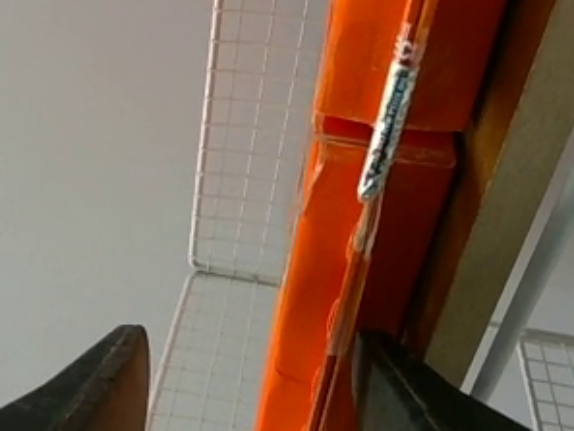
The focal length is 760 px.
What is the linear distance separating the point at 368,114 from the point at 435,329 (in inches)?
1.49

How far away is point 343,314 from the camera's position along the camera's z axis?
13.1 cm

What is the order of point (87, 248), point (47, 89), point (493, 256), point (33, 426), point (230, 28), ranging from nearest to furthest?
1. point (33, 426)
2. point (493, 256)
3. point (230, 28)
4. point (47, 89)
5. point (87, 248)

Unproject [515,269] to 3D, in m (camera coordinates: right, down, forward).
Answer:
(0.037, 0.009, 0.124)

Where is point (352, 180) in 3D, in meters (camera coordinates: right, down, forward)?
(0.011, -0.006, 0.131)

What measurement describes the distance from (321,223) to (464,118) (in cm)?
3.1

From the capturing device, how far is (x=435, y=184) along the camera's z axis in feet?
0.429

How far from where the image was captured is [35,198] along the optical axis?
1.211 feet

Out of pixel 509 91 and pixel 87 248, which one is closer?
pixel 509 91

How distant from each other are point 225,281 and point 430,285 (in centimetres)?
25.3

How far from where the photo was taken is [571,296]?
37.1 cm

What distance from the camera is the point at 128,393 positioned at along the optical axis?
126 millimetres

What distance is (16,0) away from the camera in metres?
0.312

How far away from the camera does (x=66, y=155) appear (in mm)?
354

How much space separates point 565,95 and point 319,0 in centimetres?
21.1

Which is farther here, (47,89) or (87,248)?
(87,248)

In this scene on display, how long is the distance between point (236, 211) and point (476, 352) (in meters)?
0.239

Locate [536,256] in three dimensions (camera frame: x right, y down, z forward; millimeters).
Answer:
(39, 6, 120)

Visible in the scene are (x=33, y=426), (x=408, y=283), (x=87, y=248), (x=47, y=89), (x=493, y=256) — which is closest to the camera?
(x=33, y=426)

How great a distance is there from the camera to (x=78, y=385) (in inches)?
4.20

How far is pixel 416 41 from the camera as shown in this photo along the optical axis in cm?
9.2

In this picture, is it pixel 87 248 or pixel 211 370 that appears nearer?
pixel 211 370

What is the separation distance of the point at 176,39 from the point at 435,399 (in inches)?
9.68
